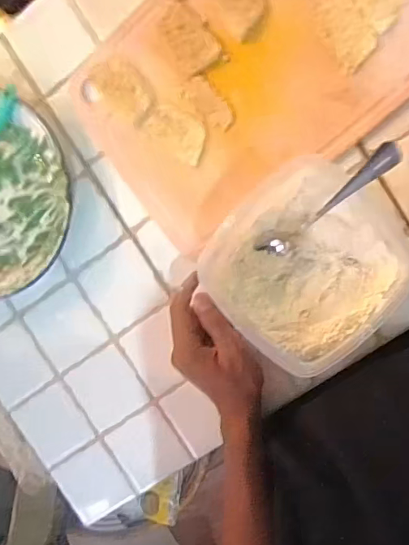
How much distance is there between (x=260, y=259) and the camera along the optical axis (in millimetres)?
475

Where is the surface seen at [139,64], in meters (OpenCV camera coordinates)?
(-0.056, -0.200, 0.533)

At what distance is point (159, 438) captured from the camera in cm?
52.4

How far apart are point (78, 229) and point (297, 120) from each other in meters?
0.26

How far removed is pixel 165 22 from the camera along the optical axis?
0.53 metres

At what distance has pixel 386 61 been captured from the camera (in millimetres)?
459

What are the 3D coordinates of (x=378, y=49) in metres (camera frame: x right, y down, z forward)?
(0.170, -0.206, 0.462)

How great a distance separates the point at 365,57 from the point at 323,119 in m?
0.07

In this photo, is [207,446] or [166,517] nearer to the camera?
[207,446]

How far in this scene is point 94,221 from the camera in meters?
0.55

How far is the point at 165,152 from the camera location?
52.2cm

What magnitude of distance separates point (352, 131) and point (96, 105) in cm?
26.6

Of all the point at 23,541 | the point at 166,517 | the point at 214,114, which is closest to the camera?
the point at 214,114

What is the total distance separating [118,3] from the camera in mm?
551

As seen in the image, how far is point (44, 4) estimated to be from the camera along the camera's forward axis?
58.6 cm

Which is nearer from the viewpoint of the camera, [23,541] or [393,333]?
[393,333]

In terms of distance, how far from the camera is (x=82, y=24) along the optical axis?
56.4 centimetres

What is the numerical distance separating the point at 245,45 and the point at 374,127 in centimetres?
15.1

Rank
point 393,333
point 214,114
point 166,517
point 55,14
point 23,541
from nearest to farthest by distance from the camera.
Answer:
point 393,333, point 214,114, point 55,14, point 23,541, point 166,517

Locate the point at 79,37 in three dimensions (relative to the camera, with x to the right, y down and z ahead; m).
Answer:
(-0.118, -0.231, 0.563)

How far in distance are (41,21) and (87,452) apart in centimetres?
46.9

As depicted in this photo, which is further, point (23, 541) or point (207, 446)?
point (23, 541)

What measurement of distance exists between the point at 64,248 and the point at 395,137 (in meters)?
0.36
